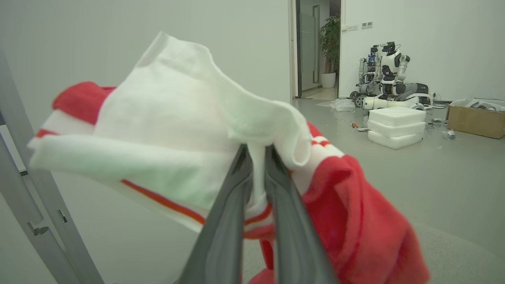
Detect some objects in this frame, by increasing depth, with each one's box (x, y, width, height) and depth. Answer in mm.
1. white foam block: [369, 106, 57, 20]; 1768 mm
2. white foam block: [368, 131, 55, 18]; 1798 mm
3. white foam block: [368, 120, 57, 17]; 1846 mm
4. clear plastic bag: [442, 130, 14, 10]; 1913 mm
5. white humanoid robot: [354, 42, 81, 68]; 2764 mm
6. clear plastic bag: [334, 99, 22, 13]; 3421 mm

